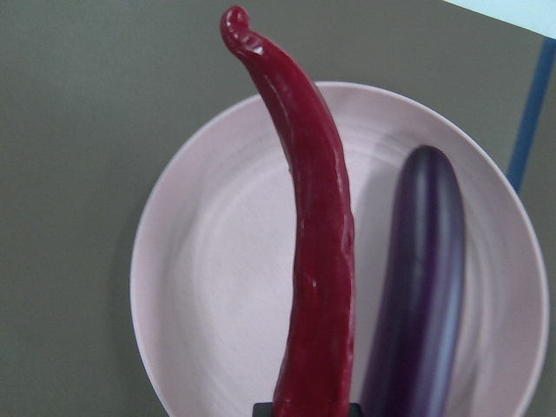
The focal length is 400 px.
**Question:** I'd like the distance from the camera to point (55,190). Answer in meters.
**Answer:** approximately 0.269 meters

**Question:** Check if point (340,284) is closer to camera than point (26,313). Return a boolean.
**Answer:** true

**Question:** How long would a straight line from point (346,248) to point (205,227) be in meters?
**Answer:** approximately 0.114 meters

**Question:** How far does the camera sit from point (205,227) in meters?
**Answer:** approximately 0.243 meters

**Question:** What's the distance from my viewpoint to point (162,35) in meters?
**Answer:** approximately 0.288 meters

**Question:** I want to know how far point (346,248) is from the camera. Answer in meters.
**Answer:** approximately 0.152 meters

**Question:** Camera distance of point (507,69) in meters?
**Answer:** approximately 0.270 meters

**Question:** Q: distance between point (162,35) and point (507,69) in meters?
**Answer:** approximately 0.240 meters

